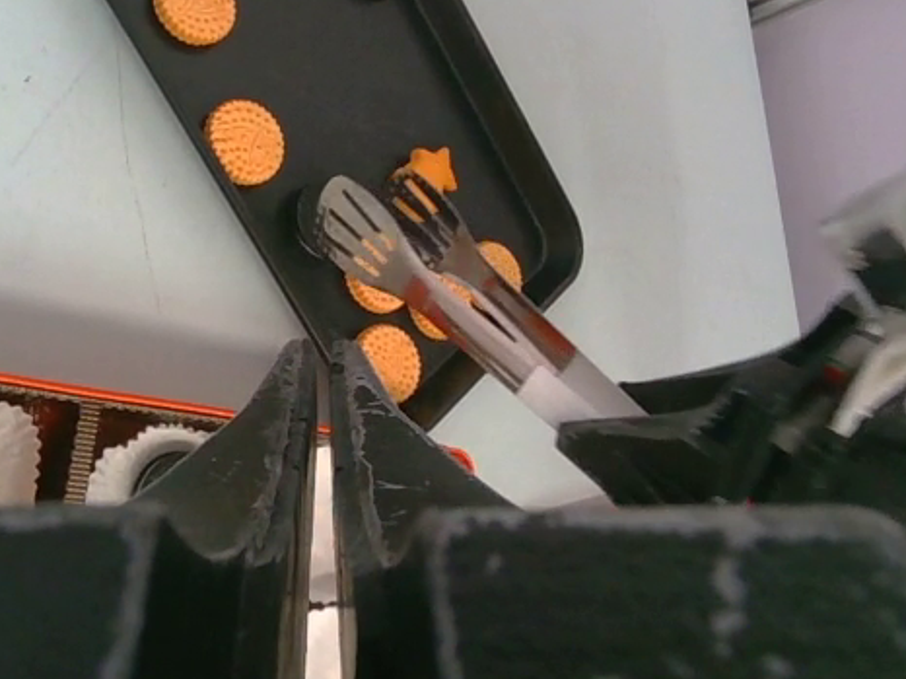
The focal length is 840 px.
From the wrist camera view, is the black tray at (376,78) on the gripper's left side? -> no
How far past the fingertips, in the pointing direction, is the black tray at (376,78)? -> around 0.354 m
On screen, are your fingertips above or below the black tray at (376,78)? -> below
